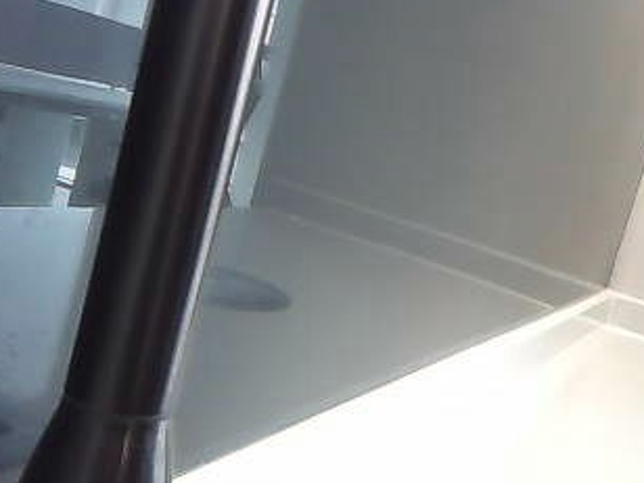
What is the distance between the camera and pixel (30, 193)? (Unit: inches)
11.9
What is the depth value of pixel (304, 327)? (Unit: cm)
51.7
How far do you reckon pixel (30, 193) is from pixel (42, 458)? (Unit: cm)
10.7
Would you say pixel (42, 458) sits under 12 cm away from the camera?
No.
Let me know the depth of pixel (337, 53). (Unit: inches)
18.2
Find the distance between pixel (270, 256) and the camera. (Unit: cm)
46.1
